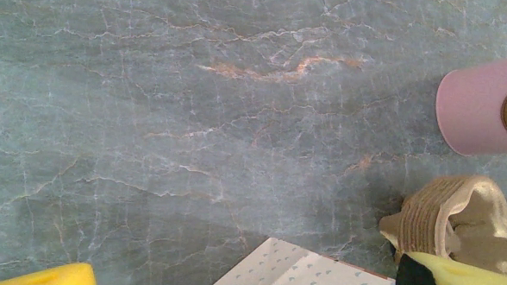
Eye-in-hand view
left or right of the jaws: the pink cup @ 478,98 Easy: right.
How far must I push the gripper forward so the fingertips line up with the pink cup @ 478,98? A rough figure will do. About 0.27 meters, forward only.
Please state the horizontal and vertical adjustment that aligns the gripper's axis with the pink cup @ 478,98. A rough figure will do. Go 0.24 meters to the right and 0.04 meters down.
